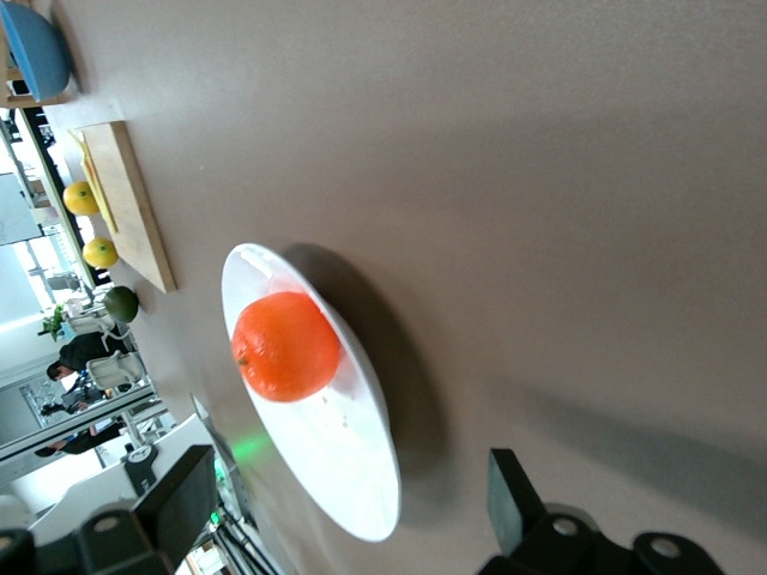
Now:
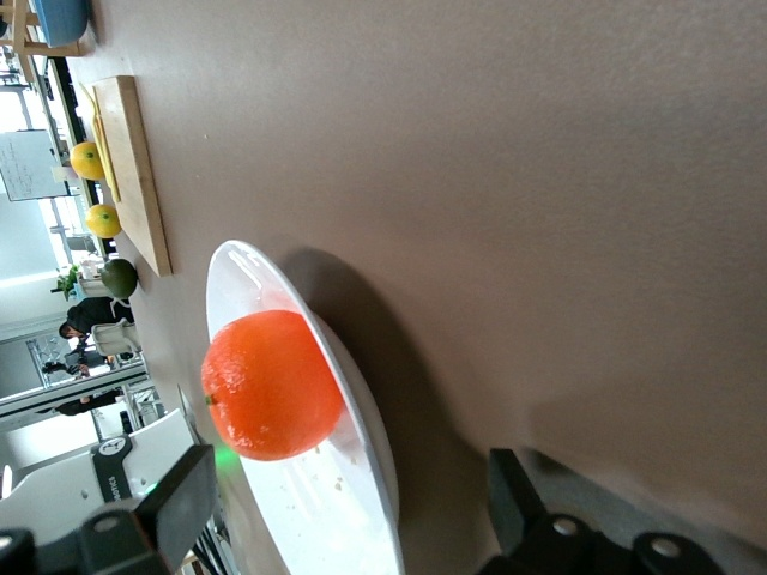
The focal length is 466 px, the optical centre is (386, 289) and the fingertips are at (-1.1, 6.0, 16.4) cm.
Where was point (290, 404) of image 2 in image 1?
[302, 355]
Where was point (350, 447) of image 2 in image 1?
[350, 387]
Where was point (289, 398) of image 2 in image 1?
[301, 351]
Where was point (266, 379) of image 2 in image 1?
[283, 340]
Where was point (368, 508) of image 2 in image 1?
[369, 433]
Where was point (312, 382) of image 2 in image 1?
[317, 339]
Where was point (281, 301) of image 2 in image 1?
[285, 285]
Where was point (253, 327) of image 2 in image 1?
[269, 305]
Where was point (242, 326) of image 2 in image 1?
[260, 305]
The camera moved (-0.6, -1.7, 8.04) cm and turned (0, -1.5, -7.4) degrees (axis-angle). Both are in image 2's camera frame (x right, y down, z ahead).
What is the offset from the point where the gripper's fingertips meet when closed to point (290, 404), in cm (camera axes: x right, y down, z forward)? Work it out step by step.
Match in image 1: (302, 355)
Lens distortion: small
With the camera's turn undone = (302, 355) rotated by (0, 1.5, 7.4) degrees = (307, 344)
Shift in y = 344 - 404 = -60 px
Pixels from centre = 344 - 289 = 55 px
Depth = (focal length × move down - pixels from centre × move ahead) / shift = (466 × (-1.7) - 55 × 8.04) / (-60) = (-792.2 - 442.2) / (-60) = -1234.4 / (-60) = 20.6 cm
Right of the camera = (x - centre x) × depth / focal length = (290 - 386) × 20.6 / 466 = -4.2 cm
Down from the camera = (y - centre y) × depth / focal length = (404 - 289) × 20.6 / 466 = 5.1 cm
Offset = (right, down, depth) - fingertips = (-4.2, 5.1, 20.6) - (-1.1, 6.0, 16.4) = (-3.1, -0.9, 4.2) cm
Would closing now pinch that exact spot? no
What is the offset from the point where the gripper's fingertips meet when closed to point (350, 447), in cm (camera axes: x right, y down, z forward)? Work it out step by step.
Match in image 1: (350, 387)
Lens distortion: small
With the camera's turn undone = (350, 387) rotated by (0, 1.5, 7.4) degrees = (350, 382)
Shift in y = 382 - 447 = -65 px
Pixels from centre = 382 - 289 = 93 px
Depth = (focal length × move down - pixels from centre × move ahead) / shift = (466 × (-1.7) - 93 × 8.04) / (-65) = (-792.2 - 747.72) / (-65) = -1539.92 / (-65) = 23.7 cm
Right of the camera = (x - centre x) × depth / focal length = (350 - 386) × 23.7 / 466 = -1.8 cm
Down from the camera = (y - centre y) × depth / focal length = (447 - 289) × 23.7 / 466 = 8.0 cm
Offset = (right, down, depth) - fingertips = (-1.8, 8.0, 23.7) - (-1.1, 6.0, 16.4) = (-0.7, 2.0, 7.3) cm
Would closing now pinch that exact spot? no
